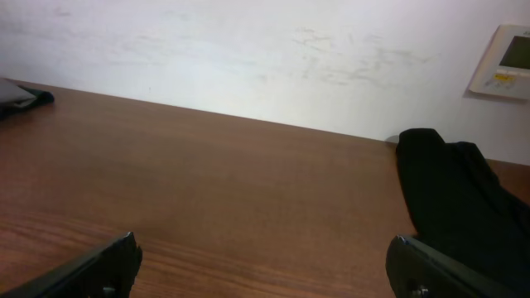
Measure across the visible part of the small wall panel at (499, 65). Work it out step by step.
Real span ≈ 14.2 cm
Edges: (499, 26), (499, 99)
Apparent span = 99 - 26 = 73 px
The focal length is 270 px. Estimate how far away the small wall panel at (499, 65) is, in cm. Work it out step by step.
Distance from the camera = focal length · real span / apparent span = 270 · 14.2 / 73 = 52.5 cm
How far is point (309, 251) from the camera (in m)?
0.31
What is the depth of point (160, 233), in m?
0.31
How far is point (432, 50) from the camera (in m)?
0.51
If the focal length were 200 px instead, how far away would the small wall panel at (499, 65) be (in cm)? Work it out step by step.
Distance from the camera = focal length · real span / apparent span = 200 · 14.2 / 73 = 38.9 cm
